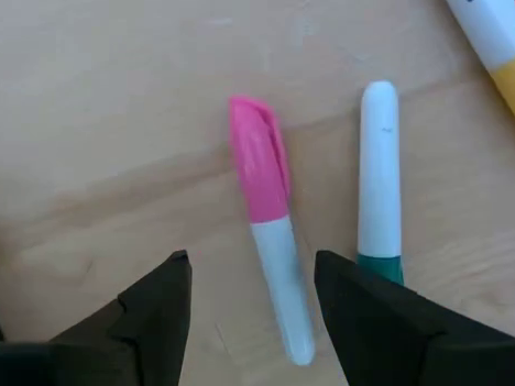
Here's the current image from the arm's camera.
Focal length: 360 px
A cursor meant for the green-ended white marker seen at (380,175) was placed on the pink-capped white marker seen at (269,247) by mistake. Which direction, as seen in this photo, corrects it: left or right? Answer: Right
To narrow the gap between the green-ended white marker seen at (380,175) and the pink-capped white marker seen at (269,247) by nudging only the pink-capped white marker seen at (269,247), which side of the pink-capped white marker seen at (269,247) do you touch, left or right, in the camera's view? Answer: Left
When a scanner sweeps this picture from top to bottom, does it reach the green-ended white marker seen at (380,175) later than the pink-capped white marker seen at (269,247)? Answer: No
